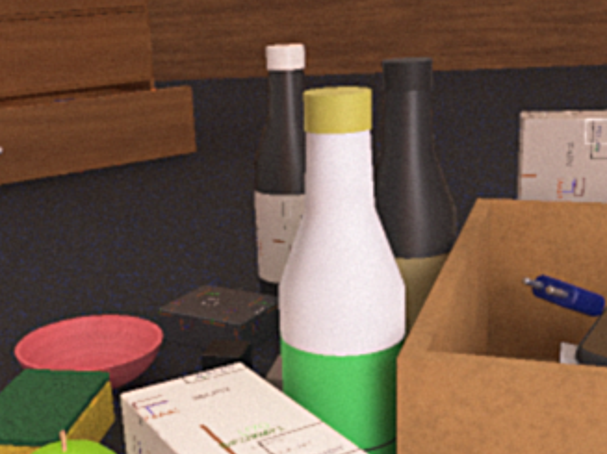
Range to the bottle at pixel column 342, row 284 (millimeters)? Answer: The camera depth at the bottle at pixel column 342, row 284 is 399 mm.
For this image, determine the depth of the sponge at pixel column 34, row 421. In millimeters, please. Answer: The sponge at pixel column 34, row 421 has a depth from the camera of 512 mm.
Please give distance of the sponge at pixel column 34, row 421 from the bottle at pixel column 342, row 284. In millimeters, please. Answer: Measured point to point, the sponge at pixel column 34, row 421 and the bottle at pixel column 342, row 284 are 229 mm apart.
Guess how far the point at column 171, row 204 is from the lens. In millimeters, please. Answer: The photo places the point at column 171, row 204 at a depth of 1200 mm.
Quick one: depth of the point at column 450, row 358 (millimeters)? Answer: The camera sees the point at column 450, row 358 at a depth of 386 mm.
